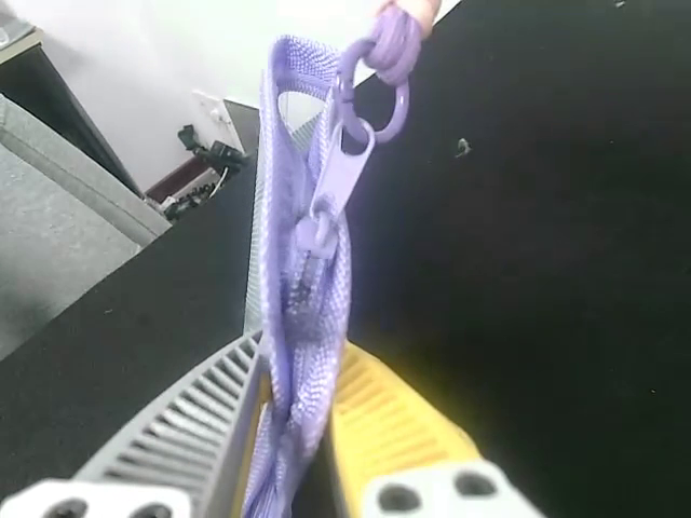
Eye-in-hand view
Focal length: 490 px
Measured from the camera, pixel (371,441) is 9.2 cm away.
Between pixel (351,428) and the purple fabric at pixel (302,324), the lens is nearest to pixel (351,428).
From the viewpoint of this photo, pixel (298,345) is 11.8 cm away.
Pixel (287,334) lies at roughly 11.8 cm from the camera.
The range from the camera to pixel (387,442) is 9.1 cm.
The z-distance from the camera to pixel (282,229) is 12.3 cm.
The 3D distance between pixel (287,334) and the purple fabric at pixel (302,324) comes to 0.4 cm.
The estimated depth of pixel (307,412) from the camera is 11.1 cm.
